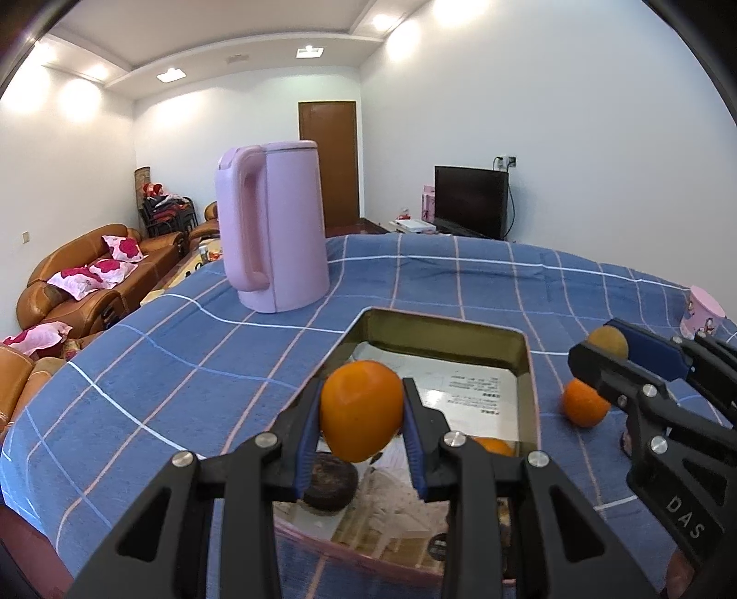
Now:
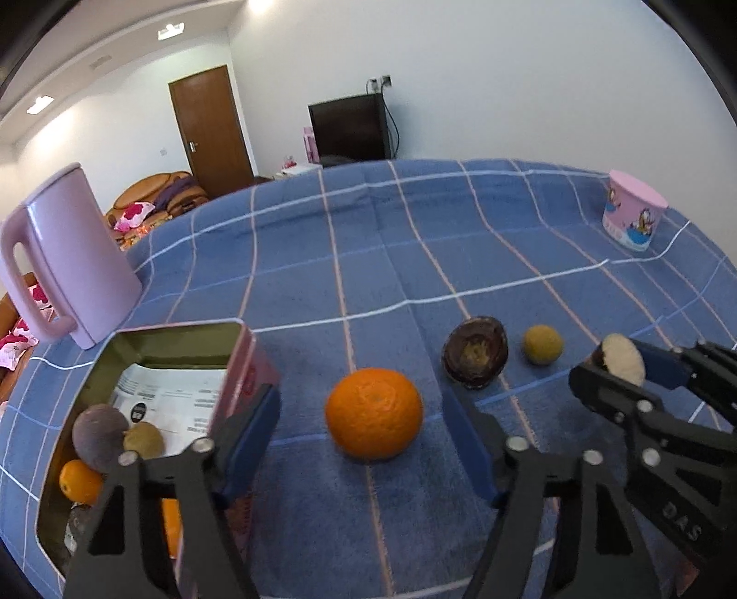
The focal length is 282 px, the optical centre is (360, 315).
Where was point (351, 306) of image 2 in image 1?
[545, 346]
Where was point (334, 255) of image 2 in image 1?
[522, 310]
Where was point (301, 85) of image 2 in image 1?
[425, 144]
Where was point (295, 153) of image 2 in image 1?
[410, 207]
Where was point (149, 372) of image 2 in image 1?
[382, 353]
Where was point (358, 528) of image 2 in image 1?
[580, 466]
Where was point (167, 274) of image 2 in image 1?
[362, 279]
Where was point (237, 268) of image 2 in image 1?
[444, 297]
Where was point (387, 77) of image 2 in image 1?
[513, 158]
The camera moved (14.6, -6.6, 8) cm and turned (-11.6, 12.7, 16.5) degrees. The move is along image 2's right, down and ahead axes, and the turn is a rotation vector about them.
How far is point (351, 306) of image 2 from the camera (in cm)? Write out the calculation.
In image 1: (545, 346)
Lens distortion: too large to triangulate
Estimated depth ≈ 21.9 cm
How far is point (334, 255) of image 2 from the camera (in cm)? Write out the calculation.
In image 1: (522, 310)
Lens distortion: too large to triangulate
Estimated depth ≈ 27.8 cm
